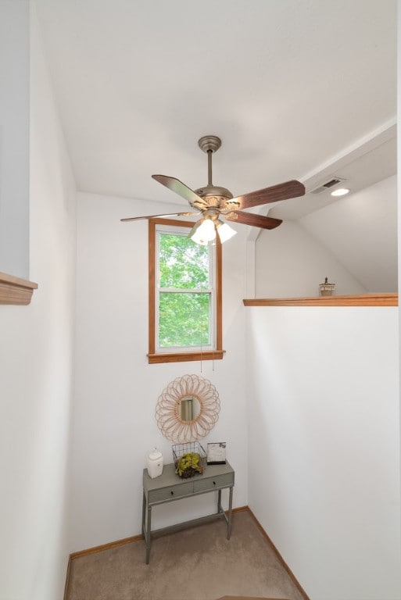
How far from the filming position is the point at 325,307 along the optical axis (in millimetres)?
1779

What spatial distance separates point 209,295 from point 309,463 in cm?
163

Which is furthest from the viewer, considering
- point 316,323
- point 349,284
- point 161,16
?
point 349,284

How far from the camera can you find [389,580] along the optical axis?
134cm

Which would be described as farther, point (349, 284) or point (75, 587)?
point (349, 284)

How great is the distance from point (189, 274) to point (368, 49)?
1.96 meters

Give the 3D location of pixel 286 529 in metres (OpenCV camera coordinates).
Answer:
(0.68, 1.82, 2.14)

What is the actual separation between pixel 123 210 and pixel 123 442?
2.08 metres

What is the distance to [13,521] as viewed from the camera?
0.73 m

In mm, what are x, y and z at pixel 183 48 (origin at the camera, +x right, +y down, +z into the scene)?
(-68, -990, 1067)

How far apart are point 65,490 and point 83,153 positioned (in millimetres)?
2232

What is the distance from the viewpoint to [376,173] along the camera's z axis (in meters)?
2.00

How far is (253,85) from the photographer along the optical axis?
1.24 meters

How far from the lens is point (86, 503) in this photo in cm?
227

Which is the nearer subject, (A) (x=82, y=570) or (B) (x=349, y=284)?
(A) (x=82, y=570)

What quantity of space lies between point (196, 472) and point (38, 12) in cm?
289

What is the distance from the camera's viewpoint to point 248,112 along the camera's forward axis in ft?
4.62

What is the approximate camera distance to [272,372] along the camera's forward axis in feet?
7.82

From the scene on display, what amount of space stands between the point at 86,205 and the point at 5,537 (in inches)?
88.1

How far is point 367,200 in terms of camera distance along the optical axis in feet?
7.65

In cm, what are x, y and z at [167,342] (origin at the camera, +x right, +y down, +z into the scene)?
(-32, 41, 263)

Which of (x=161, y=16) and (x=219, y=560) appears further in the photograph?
(x=219, y=560)

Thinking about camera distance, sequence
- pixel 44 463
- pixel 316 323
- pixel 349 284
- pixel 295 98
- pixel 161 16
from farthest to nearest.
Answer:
pixel 349 284 > pixel 316 323 > pixel 295 98 > pixel 44 463 > pixel 161 16
